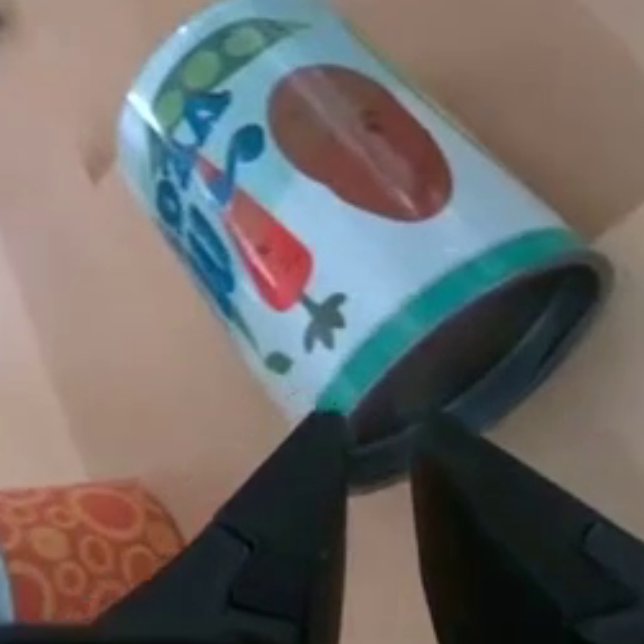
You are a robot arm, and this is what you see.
Not the length, the width: how wide is the can @ (x=404, y=288)? Tell me briefly.
I'd put it at 0.054 metres.
Determine the length of the can @ (x=404, y=288). Tell me briefly.
Looks like 0.095 metres.
Looking at this photo, what's the depth of the can @ (x=404, y=288)? Tell me briefly.
0.125 metres from the camera.
